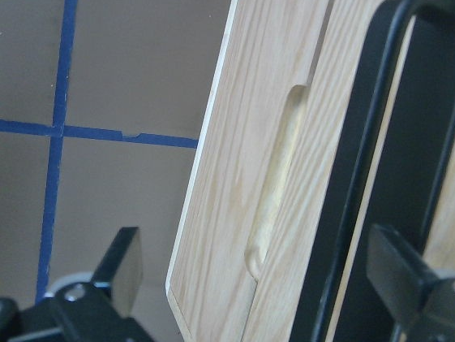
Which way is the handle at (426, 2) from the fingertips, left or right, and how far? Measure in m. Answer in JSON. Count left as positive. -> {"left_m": -0.057}
